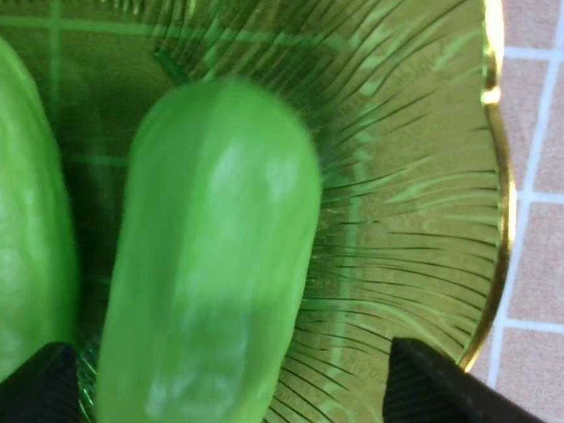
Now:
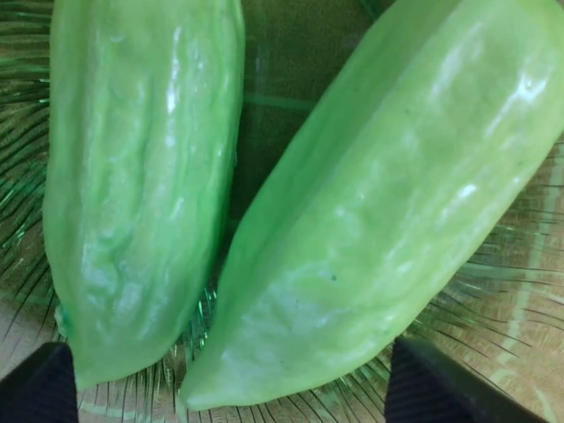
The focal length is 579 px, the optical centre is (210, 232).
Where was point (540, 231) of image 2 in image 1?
[345, 264]
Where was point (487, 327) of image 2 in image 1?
[312, 356]
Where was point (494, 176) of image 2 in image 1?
[261, 224]
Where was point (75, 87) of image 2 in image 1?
out of view
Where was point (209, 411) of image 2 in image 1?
out of view
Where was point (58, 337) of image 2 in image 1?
out of view
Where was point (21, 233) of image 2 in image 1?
out of view
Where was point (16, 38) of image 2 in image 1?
out of view
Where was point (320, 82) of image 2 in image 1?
hidden
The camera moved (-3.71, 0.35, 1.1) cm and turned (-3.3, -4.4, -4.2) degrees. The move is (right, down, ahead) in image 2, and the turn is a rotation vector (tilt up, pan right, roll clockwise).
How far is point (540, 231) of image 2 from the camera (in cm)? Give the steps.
In image 1: (345, 264)
Lens distortion: small
With the camera's turn undone = (345, 264) rotated by (3.3, 4.4, 4.2) degrees = (391, 243)
Shift in x = 391 - 540 = -149 px
Pixels from centre = 391 - 210 = 181 px
Depth = (focal length · move right - pixels from centre · move ahead) / shift = (579 · (-3.71) - 181 · 1.1) / (-149) = (-2148.09 - 199.1) / (-149) = -2347.19 / (-149) = 15.8 cm
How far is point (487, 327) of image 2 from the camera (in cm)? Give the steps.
In image 1: (312, 356)
Lens distortion: small
With the camera's turn undone = (312, 356) rotated by (3.3, 4.4, 4.2) degrees = (349, 332)
Shift in x = 349 - 487 = -138 px
Pixels from centre = 349 - 210 = 139 px
Depth = (focal length · move right - pixels from centre · move ahead) / shift = (579 · (-3.71) - 139 · 1.1) / (-138) = (-2148.09 - 152.9) / (-138) = -2300.99 / (-138) = 16.7 cm
